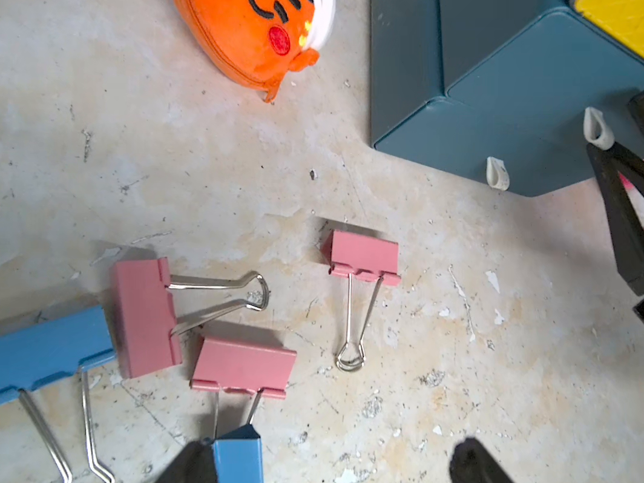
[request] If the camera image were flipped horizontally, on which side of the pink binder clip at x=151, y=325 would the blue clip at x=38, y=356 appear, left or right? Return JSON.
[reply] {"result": "right"}
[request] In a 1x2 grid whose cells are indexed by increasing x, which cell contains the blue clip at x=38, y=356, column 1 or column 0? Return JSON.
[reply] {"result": "column 0"}
